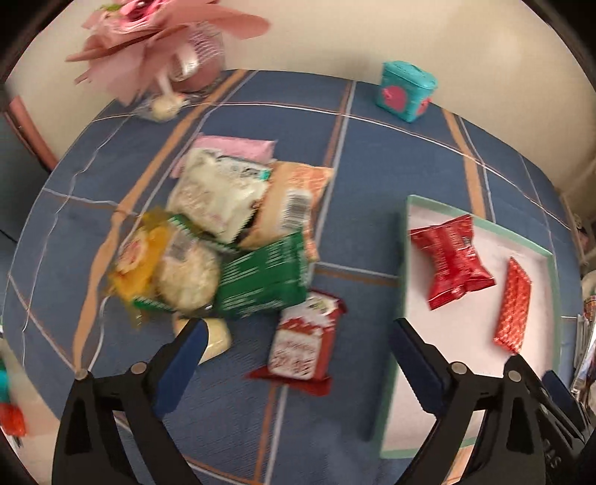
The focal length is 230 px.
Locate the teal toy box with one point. (x=406, y=91)
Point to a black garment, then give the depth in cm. The camera can't see the black garment from here.
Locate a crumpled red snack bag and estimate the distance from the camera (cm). (x=451, y=265), 16.0 centimeters
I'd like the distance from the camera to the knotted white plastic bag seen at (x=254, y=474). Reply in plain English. The camera can't see the knotted white plastic bag from here.
